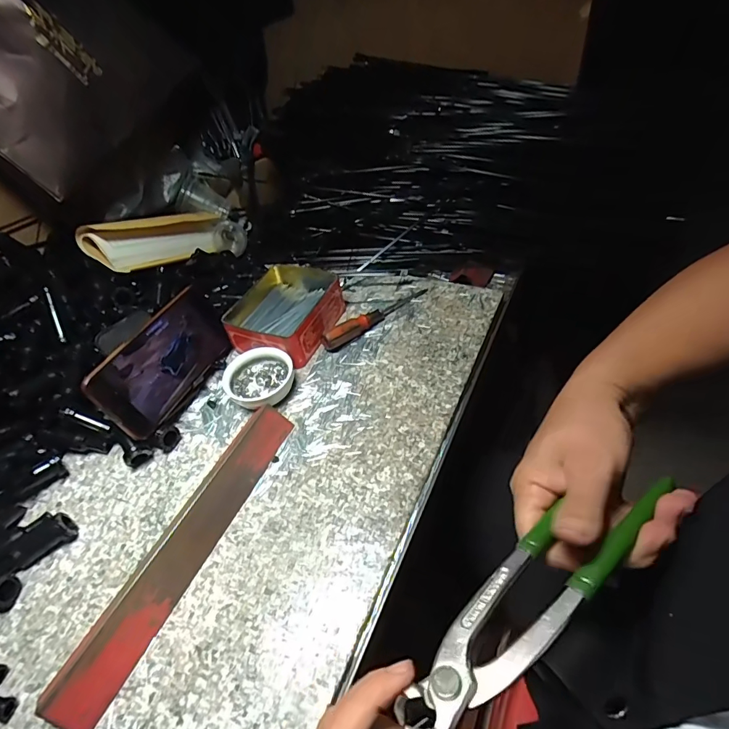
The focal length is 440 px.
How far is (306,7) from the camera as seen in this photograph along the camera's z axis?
0.753 m

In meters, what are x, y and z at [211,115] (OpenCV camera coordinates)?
(-0.245, -0.398, 0.698)

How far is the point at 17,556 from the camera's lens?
364mm

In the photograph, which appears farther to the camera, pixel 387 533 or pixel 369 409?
pixel 369 409

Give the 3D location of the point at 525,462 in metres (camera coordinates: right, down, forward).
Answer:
(0.099, 0.060, 0.269)

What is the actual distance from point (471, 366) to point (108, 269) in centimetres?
44.7

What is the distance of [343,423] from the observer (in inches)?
16.89

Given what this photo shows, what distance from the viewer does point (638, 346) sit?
29.5 cm

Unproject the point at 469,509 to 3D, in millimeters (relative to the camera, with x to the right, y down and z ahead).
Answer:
(123, 171, 513)

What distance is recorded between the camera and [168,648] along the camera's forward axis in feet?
1.022

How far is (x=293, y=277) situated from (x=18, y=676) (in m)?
0.452

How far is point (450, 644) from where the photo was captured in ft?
0.665

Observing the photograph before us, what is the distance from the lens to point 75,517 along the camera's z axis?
396mm

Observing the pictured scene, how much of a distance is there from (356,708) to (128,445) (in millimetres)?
335

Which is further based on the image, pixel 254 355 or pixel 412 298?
pixel 412 298

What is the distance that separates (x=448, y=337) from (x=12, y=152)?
1.714ft

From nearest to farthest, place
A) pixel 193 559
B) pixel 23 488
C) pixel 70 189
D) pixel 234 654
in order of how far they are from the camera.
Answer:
1. pixel 234 654
2. pixel 193 559
3. pixel 23 488
4. pixel 70 189

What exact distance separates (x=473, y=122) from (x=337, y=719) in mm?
657

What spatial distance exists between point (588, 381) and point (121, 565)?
38.8 centimetres

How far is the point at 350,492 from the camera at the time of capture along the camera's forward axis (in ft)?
1.235

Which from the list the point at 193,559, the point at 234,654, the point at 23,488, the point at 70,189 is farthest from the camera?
the point at 70,189

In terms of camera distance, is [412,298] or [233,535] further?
[412,298]

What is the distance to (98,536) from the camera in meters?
0.381
